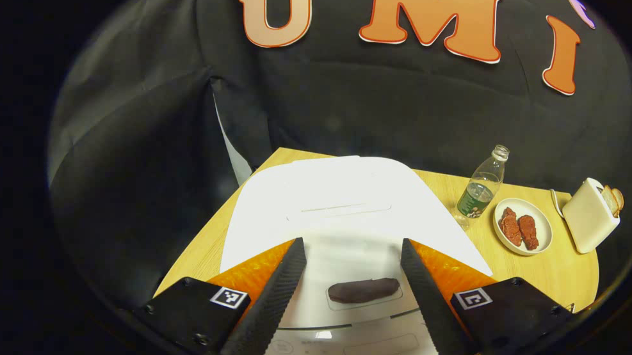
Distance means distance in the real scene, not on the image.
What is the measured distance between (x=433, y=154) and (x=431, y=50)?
34.5 centimetres

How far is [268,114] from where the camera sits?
767mm

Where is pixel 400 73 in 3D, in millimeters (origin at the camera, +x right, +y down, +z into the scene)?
(202, -295, 413)

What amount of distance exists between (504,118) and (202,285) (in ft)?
2.193

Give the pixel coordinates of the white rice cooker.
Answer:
[338,200]

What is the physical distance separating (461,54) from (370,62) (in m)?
0.237

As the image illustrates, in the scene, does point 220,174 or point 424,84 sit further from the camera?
point 220,174

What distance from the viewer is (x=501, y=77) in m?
0.286

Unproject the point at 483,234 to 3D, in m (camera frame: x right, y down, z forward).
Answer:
(0.368, 0.160, 0.332)

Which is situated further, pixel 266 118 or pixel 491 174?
pixel 266 118

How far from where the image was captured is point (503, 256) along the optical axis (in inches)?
10.42

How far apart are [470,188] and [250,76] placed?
80.6 cm

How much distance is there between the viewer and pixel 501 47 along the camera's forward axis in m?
0.229

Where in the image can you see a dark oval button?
[364, 290]

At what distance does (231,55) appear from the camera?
616mm

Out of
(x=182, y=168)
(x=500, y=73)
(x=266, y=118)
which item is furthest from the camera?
(x=266, y=118)

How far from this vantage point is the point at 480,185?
0.914 ft

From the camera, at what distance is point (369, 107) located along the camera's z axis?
0.521m

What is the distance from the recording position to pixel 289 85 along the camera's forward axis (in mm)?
600
